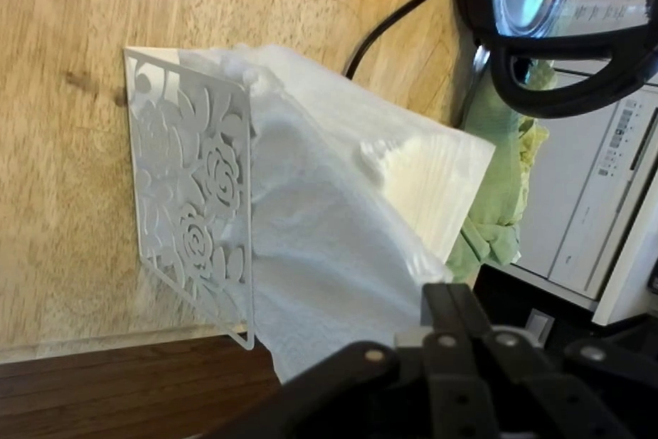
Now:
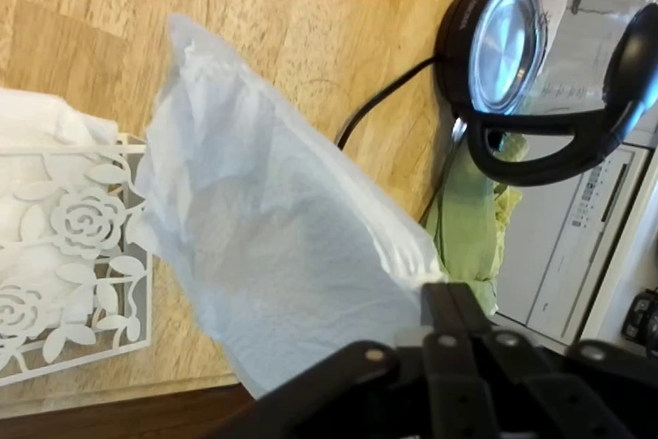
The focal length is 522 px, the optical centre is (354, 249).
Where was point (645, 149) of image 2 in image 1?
out of view
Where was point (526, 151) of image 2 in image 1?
[554, 82]
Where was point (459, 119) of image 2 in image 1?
[481, 48]
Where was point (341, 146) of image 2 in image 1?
[350, 76]
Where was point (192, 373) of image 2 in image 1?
[196, 321]
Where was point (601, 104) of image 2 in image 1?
[644, 19]
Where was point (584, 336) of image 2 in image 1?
[606, 293]
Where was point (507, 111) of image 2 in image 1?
[536, 35]
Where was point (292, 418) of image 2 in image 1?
on the gripper
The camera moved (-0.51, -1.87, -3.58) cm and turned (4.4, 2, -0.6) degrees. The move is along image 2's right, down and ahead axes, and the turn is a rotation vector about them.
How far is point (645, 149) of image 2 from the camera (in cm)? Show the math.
In image 1: out of view, so can't triangulate
Estimated depth ≈ 150.6 cm
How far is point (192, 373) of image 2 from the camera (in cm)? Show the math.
In image 1: (196, 321)
Lens distortion: small
With the camera's turn undone = (196, 321) rotated by (-4.4, -2, 0.6) degrees = (173, 362)
Parallax in x = 173 - 192 = -19 px
Pixels from centre = 173 - 354 = -181 px
Depth = (focal length * move right - pixels from centre * move ahead) / parallax = (522 * (-0.51) - (-181) * (-3.58)) / (-19) = (-266.22 - 647.98) / (-19) = -914.2 / (-19) = 48.1 cm
